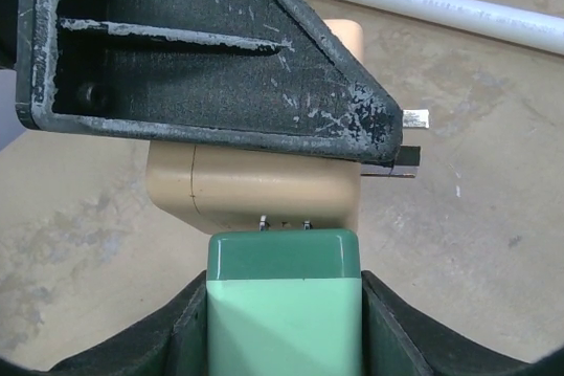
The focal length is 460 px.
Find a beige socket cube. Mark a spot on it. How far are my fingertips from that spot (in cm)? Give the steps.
Where the fingertips would meet: pixel (288, 282), depth ≈ 14.8 cm
Beige socket cube: pixel (219, 185), depth ≈ 11.2 cm
Forward = object depth − fingertip depth = 11.2 − 14.8 = -3.6 cm
Right of the fingertips ≈ -1.7 cm
Down from the fingertips ≈ -3.0 cm
Straight-line distance = √(forward² + right² + down²) = √((-3.6)² + (-1.7)² + (-3.0)²) = 5.0 cm
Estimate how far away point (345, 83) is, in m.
0.100
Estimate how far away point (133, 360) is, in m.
0.075
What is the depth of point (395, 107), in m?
0.101
